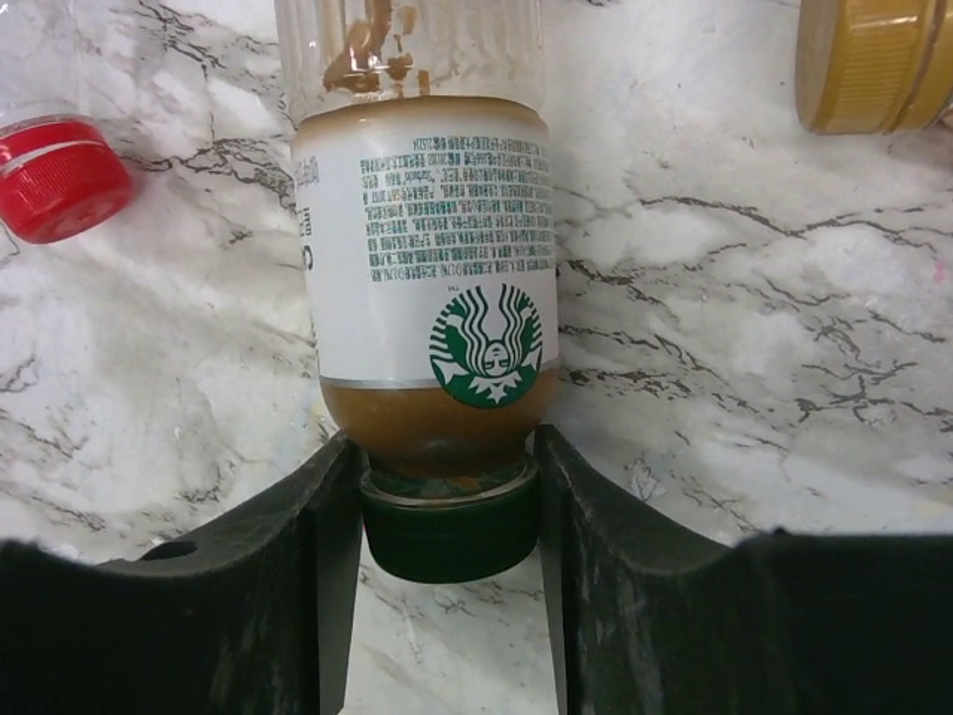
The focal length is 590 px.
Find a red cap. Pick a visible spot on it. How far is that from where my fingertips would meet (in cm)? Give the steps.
Where the fingertips would meet: at (458, 438), depth ~ 14.9 cm
Red cap: at (67, 182), depth ~ 14.2 cm
Forward = object depth - fingertip depth = 14.2 - 14.9 = -0.7 cm
Right of the fingertips ~ -9.6 cm
Down from the fingertips ~ -6.4 cm
Total distance = sqrt(forward**2 + right**2 + down**2) = sqrt((-0.7)**2 + (-9.6)**2 + (-6.4)**2) = 11.6 cm
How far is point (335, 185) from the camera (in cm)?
10.7
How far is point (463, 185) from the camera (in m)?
0.10
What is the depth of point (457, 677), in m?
0.18
